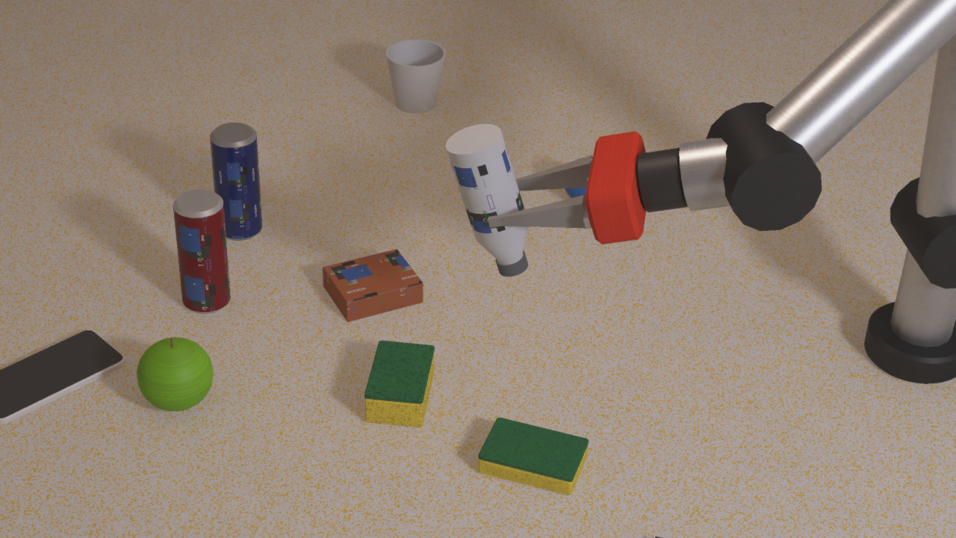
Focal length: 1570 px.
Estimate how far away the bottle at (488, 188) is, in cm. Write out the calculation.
Physical span ≈ 15.7 cm
Edges: (469, 126), (516, 275)
Span in pixels = √((516 - 469)² + (275 - 126)²) = 156 px
Distance = focal length × physical span / span in pixels = 1570 × 15.7 / 156 = 158.0 cm
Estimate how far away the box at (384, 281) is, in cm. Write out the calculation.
Physical span ≈ 9.8 cm
Edges: (330, 295), (416, 274)
Span in pixels = √((416 - 330)² + (295 - 274)²) = 89 px
Distance = focal length × physical span / span in pixels = 1570 × 9.8 / 89 = 172.9 cm
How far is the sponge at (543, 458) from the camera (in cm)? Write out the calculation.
Physical span ≈ 9.9 cm
Edges: (484, 443), (582, 468)
Span in pixels = √((582 - 484)² + (468 - 443)²) = 101 px
Distance = focal length × physical span / span in pixels = 1570 × 9.9 / 101 = 153.9 cm
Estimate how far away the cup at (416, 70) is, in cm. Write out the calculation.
Physical span ≈ 10.3 cm
Edges: (416, 39), (416, 113)
Span in pixels = 113 - 39 = 74 px
Distance = focal length × physical span / span in pixels = 1570 × 10.3 / 74 = 218.5 cm
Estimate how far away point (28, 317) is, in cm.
171.2
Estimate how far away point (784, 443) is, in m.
1.580
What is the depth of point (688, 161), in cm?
142.6
